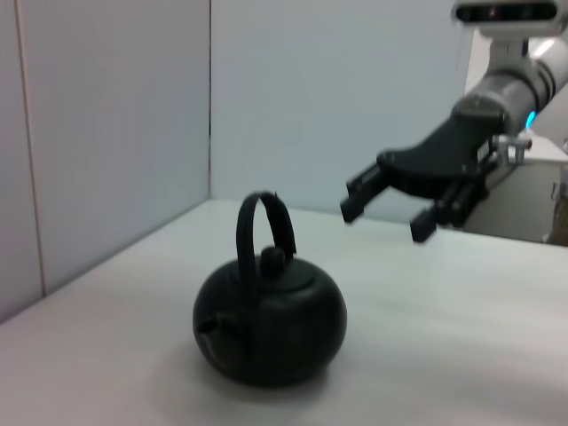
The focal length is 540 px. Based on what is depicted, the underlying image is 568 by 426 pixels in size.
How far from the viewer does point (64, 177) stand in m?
0.585

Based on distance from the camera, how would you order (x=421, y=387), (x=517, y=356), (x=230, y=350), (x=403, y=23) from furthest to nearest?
1. (x=403, y=23)
2. (x=517, y=356)
3. (x=421, y=387)
4. (x=230, y=350)

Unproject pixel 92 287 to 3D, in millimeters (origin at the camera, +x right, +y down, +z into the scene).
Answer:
(-207, 80, 609)

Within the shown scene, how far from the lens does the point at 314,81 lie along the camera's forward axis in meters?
0.830

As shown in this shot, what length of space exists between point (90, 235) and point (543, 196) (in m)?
2.336

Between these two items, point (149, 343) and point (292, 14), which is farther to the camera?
point (292, 14)

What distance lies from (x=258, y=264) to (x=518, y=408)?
0.238m

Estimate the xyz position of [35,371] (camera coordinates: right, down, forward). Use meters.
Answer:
(-0.203, 0.131, 0.457)

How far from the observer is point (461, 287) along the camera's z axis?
64.5 cm

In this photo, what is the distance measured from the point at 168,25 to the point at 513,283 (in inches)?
21.85

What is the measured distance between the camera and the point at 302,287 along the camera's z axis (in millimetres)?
433

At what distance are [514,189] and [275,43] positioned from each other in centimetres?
196.5

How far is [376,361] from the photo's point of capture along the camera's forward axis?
0.491m

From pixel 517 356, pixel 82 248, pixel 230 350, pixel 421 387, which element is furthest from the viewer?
pixel 82 248

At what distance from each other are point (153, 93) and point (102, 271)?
0.245m

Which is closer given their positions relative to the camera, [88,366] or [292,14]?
[88,366]

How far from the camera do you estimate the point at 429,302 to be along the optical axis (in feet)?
1.990

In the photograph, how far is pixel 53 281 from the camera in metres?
0.596

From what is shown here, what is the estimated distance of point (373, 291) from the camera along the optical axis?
0.625 metres

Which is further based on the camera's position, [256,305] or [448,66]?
[448,66]

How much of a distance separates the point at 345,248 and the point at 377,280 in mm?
106

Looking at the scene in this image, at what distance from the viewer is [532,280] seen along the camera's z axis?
0.676m

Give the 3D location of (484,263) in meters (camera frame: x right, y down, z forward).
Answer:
(0.272, 0.063, 0.720)
